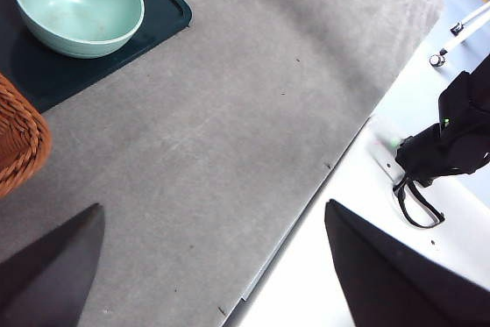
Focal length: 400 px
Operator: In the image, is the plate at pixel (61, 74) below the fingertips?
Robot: no
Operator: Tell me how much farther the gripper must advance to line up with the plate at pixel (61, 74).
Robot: approx. 28.4 centimeters
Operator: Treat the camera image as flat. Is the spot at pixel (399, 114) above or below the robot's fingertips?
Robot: above
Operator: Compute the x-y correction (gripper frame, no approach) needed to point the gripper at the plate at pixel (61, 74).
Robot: left 15.5 centimeters, down 2.8 centimeters
